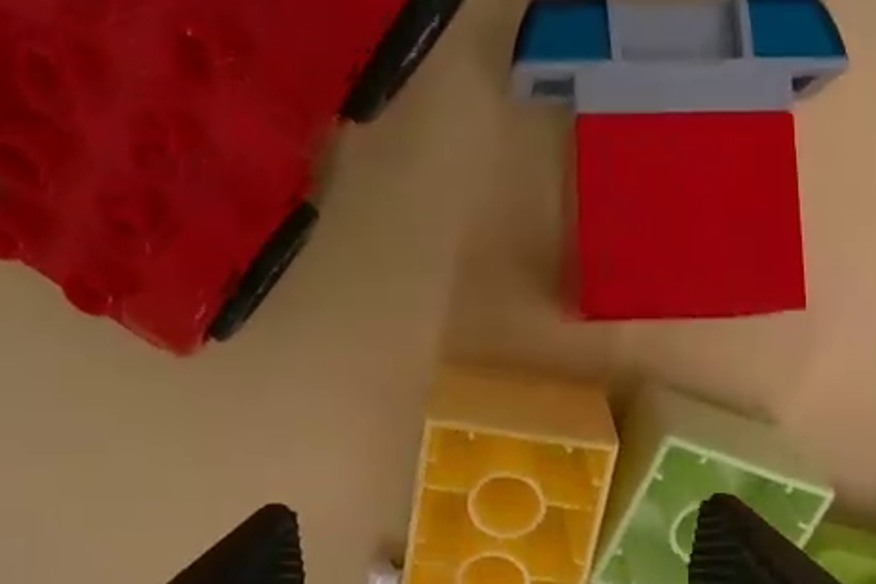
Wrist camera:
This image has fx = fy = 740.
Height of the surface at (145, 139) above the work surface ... 2.6 cm
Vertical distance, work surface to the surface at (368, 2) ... 3.6 cm
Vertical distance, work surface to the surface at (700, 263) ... 2.7 cm
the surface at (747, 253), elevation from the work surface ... 2.6 cm
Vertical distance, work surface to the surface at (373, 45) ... 3.5 cm
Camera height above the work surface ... 13.1 cm
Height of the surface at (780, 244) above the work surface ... 2.5 cm
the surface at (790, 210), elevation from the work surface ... 2.3 cm
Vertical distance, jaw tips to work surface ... 5.2 cm
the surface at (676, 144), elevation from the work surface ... 2.0 cm
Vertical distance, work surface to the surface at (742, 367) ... 0.0 cm
